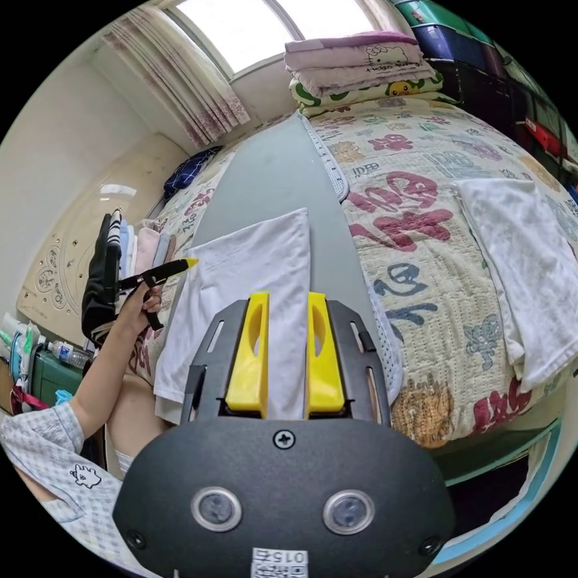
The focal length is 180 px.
Q: Range to point column 321, row 211? (Unit: cm) No need to be exact. Return JSON.
A: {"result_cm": 45}
Q: Compare point column 175, row 251 with point column 291, row 279: which one is closer to the camera? Return JSON.
A: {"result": "point column 291, row 279"}
Q: please estimate depth for point column 144, row 172
(Unit: cm) No need to be exact. Return JSON.
A: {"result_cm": 147}
Q: Now find how far point column 200, row 332 is from point column 291, row 279. (Unit: cm) No need to be exact. Return JSON.
A: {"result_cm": 27}
Q: Depth reading at point column 200, row 332? (Unit: cm) No need to be exact. Return JSON.
A: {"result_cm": 42}
